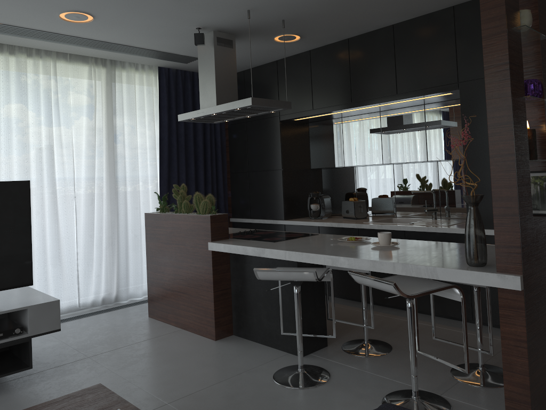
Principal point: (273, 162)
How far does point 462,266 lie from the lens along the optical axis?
7.47ft

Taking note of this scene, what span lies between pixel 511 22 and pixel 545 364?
156 centimetres

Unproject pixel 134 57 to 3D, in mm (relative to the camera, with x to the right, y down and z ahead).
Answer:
(-1445, -1096, 4898)

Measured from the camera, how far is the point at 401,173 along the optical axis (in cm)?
492

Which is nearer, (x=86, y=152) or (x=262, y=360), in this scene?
(x=262, y=360)

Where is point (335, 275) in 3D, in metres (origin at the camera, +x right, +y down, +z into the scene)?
(0.62, 1.13, 4.71)

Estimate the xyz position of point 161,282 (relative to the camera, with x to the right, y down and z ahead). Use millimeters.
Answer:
(-995, 1065, 4195)

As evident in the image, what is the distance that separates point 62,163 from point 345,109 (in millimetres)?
2824

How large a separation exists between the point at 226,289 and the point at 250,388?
1040mm

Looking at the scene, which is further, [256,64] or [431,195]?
[256,64]

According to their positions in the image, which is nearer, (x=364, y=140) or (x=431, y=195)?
(x=431, y=195)

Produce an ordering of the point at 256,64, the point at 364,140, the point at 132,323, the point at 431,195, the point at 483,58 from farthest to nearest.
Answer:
the point at 256,64
the point at 364,140
the point at 431,195
the point at 132,323
the point at 483,58

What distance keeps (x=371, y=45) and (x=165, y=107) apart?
2.41 meters

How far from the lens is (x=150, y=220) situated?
4.33 meters

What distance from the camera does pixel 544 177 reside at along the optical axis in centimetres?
236

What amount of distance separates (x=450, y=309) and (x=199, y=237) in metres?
2.12

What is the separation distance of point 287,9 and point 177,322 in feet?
8.99

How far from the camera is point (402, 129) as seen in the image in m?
4.68

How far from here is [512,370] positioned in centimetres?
206

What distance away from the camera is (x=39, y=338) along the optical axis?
388cm

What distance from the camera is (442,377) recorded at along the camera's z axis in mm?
2801

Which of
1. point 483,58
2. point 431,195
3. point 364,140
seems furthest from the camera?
point 364,140

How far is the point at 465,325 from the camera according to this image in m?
2.41
